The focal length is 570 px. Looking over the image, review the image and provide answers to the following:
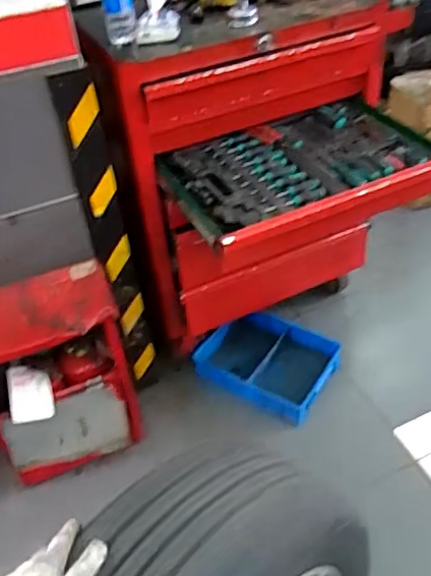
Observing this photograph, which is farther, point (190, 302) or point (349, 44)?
point (190, 302)

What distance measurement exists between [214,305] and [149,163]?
43.0cm

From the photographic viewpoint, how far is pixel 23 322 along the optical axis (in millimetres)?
1249

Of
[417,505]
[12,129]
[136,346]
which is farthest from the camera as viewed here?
[136,346]

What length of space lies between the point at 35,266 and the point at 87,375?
291 millimetres

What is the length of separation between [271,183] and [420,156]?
0.33 m

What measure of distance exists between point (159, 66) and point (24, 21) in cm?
28.6

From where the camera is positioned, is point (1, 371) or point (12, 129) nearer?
point (12, 129)

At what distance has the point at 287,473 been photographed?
2.675 ft

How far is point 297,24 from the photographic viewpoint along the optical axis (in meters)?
1.27

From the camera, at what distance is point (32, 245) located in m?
1.30

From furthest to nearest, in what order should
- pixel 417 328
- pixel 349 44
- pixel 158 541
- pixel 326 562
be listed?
1. pixel 417 328
2. pixel 349 44
3. pixel 326 562
4. pixel 158 541

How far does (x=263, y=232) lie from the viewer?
3.592 feet

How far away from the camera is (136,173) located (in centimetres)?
137.1

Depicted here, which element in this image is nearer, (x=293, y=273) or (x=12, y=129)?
(x=12, y=129)

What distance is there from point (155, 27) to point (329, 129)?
470 mm

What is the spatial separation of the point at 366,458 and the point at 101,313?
821mm

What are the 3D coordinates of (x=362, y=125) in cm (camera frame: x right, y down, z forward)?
(35.6, -39.4, 136.1)

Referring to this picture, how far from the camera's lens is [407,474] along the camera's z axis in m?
1.49

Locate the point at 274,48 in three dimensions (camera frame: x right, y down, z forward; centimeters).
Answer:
(13.0, -52.3, 121.8)

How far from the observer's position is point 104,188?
1.24 m

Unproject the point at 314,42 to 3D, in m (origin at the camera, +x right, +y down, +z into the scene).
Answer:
(0.226, -0.559, 1.267)

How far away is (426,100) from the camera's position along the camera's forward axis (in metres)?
2.13
